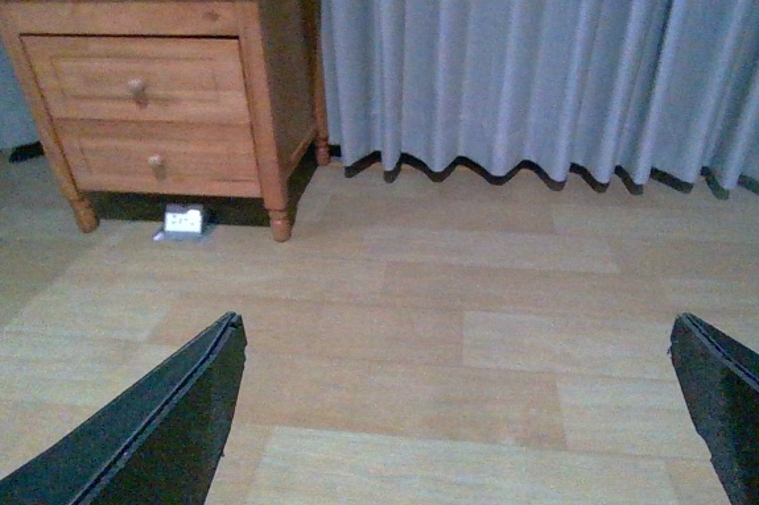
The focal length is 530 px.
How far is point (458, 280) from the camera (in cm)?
98.4
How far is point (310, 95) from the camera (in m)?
1.13
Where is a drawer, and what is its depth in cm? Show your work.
Pixel: (126, 78)
Endpoints: (38, 78), (244, 81)
Size in the image = sqrt((244 - 38)**2 + (81 - 78)**2) = 206 px
Actual size ~ 35.4 cm
Distance from the camera = focal length * actual size / size in the image = 530 * 35.4 / 206 = 91.1 cm
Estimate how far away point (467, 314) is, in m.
0.91
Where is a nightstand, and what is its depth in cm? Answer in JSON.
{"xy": [169, 77], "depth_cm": 85.6}
